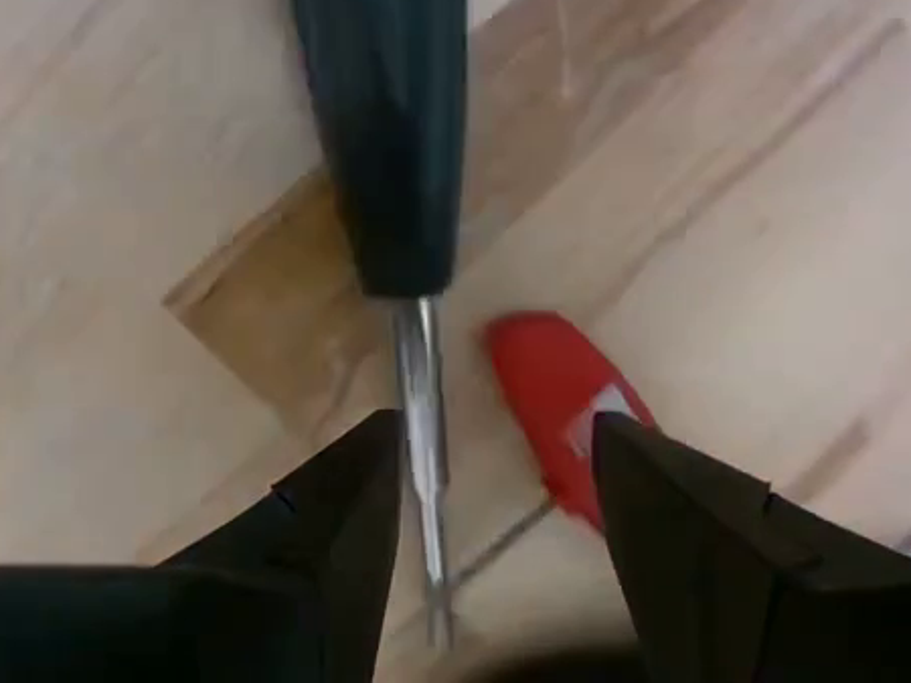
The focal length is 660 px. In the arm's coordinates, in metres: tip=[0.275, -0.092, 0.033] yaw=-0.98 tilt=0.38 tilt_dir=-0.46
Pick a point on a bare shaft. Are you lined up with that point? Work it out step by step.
Bare shaft: pixel (422, 410)
Going straight down, the gripper lands at: (436, 397)
Offset right in the picture: about -0.003 m
Offset up in the picture: about -0.003 m
Picture right, in the arm's axes = (cos(yaw), sin(yaw)) = (cos(-0.98), sin(-0.98)) = (0.557, -0.830)
Picture up, in the arm's axes = (-sin(yaw), cos(yaw)) = (0.830, 0.557)
Move = offset right * picture right + offset up * picture up = -0.003 * (0.557, -0.830) + (-0.003) * (0.830, 0.557) = (-0.004, 0.001) m
New position = tip + move = (0.275, -0.092) + (-0.004, 0.001) = (0.271, -0.091) m
Length of the move = sqrt((-0.004)^2 + 0.001^2) = 0.004 m
Lined up (within 0.02 m)? 0.004 < 0.02, so yes
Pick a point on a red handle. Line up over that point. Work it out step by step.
Red handle: pixel (559, 388)
Going straight down, the gripper lands at: (436, 397)
Offset right in the picture: about 0.022 m
Offset up in the picture: about 0.003 m
Picture right, in the arm's axes = (cos(yaw), sin(yaw)) = (cos(-0.98), sin(-0.98)) = (0.557, -0.830)
Picture up, in the arm's axes = (-sin(yaw), cos(yaw)) = (0.830, 0.557)
Move = offset right * picture right + offset up * picture up = 0.022 * (0.557, -0.830) + 0.003 * (0.830, 0.557) = (0.015, -0.017) m
New position = tip + move = (0.275, -0.092) + (0.015, -0.017) = (0.290, -0.109) m
Length of the move = sqrt(0.015^2 + (-0.017)^2) = 0.023 m
Already lined up (within 0.02 m)? 0.023 >= 0.02, so no
